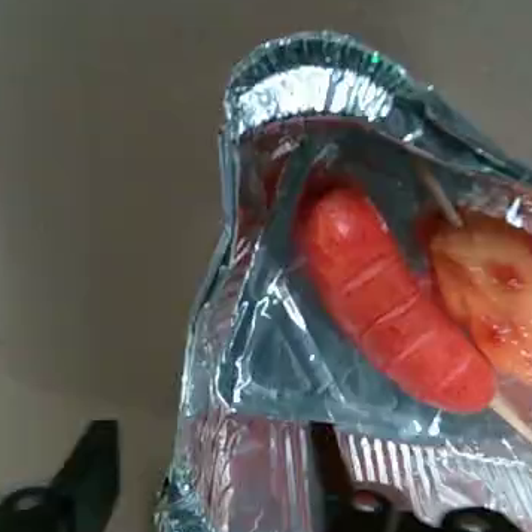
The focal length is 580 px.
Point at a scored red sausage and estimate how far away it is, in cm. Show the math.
Location: (367, 286)
Edges: (351, 337), (420, 287)
Size in the image = √((420 − 351)² + (337 − 287)²) = 85 px
Physical size ≈ 2.7 cm
Depth = focal length × physical size / size in the image = 580 × 2.7 / 85 = 18.4 cm
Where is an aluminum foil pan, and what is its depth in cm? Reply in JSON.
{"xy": [313, 100], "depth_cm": 13.1}
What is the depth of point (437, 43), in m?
0.17
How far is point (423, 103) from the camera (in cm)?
13.3
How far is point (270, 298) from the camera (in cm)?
19.2
